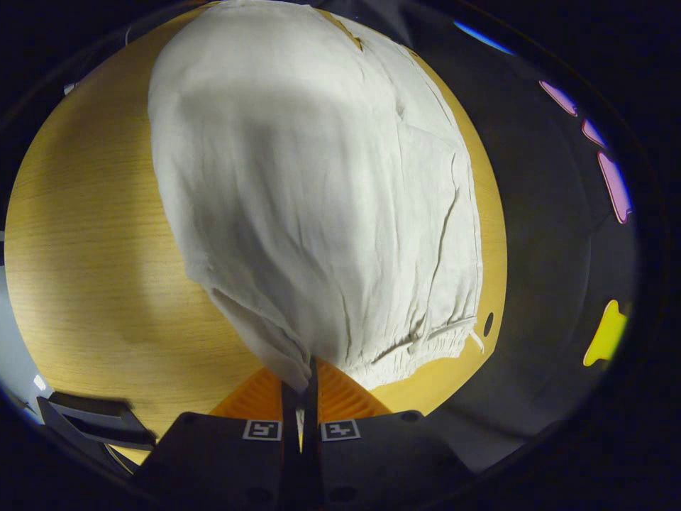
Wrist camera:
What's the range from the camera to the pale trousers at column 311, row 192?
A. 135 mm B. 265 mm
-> A
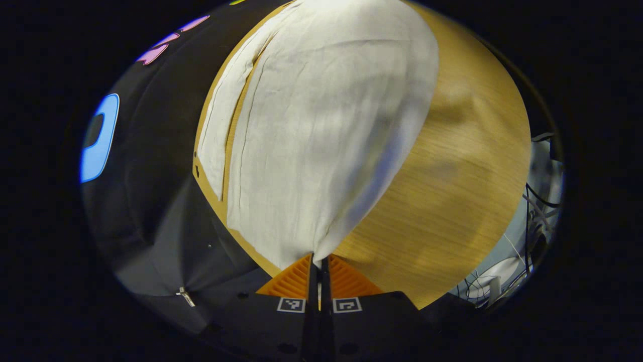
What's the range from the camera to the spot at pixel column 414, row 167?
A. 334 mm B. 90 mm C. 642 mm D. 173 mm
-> B
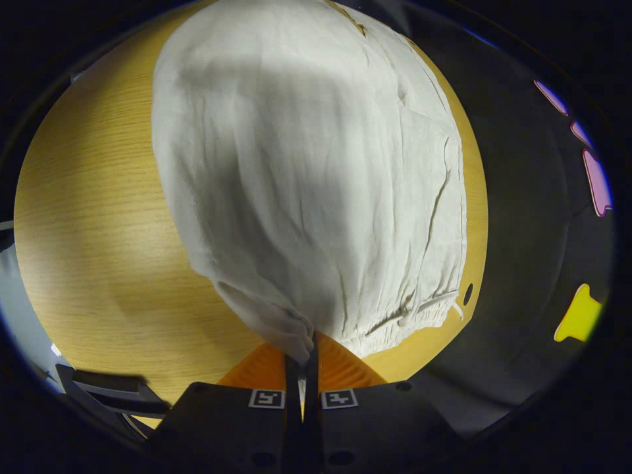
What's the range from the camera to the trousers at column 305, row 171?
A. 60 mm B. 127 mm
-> B
